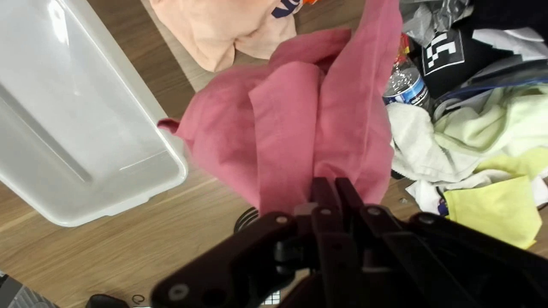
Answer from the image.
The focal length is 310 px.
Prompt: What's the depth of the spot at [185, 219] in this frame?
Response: 0.685 meters

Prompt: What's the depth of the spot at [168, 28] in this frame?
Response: 0.472 meters

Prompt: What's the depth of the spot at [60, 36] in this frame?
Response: 0.471 meters

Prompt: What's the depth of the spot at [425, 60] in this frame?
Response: 0.498 meters

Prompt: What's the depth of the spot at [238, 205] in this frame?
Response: 0.674 meters

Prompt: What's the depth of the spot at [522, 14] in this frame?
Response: 0.405 meters

